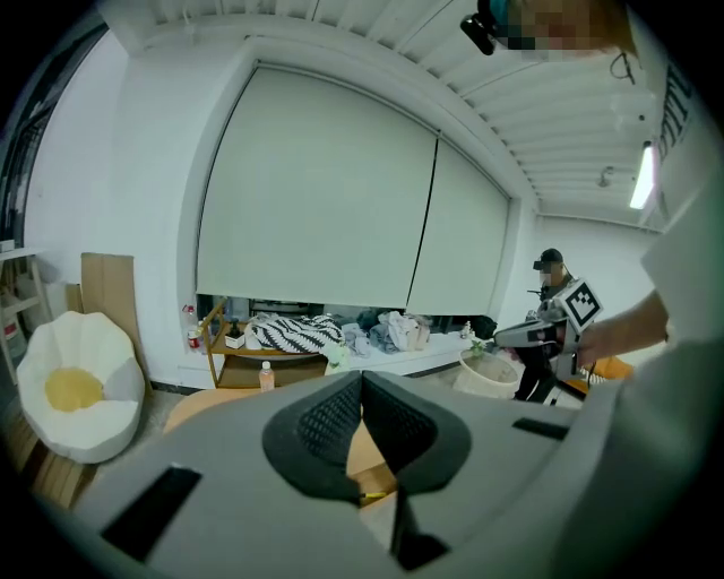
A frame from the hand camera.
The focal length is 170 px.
Query: How much farther off is pixel (364, 163) than pixel (387, 390)? In mm, please.
Result: 1087 mm
Query: Estimate how far from the lens pixel (326, 257) is. In mm, please.
Result: 1245 mm
Query: Pixel (345, 219) — depth? In mm, please.
Result: 1231 mm
Query: Estimate the distance from the camera to pixel (412, 274). In mm, please.
Result: 1613 mm
